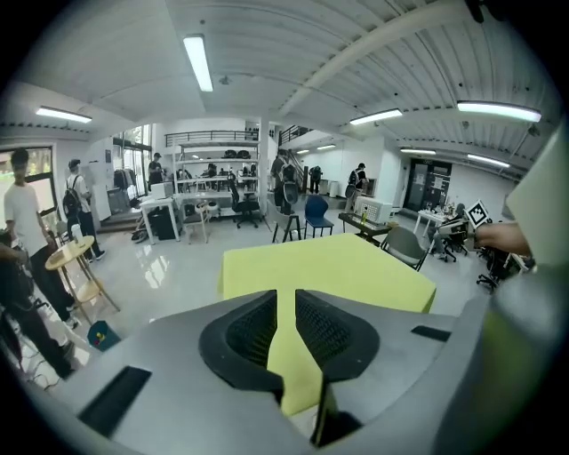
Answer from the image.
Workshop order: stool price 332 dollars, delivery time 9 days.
I want to know how far the tablecloth located at (329, 267) is from the camera. Use metres. Answer in JSON.
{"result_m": 0.62}
How much distance lies between the tablecloth located at (329, 267) and the surface at (264, 138), point to point? Use metres. Answer in JSON.
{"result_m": 4.26}
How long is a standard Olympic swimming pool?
50 metres
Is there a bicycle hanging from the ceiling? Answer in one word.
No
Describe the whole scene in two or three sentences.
A wide-angle view from a gripper shows a bright indoor workspace with white walls, a shiny pale floor and long ceiling lights. A yellow-green surface sits in front of the dark gripper jaws, with chairs, tables and shelves beyond it. Several people are standing around the room, mostly on the left and toward the back.
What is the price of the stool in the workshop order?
332 dollars
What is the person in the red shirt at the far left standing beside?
The shirt is white; a small wooden table.
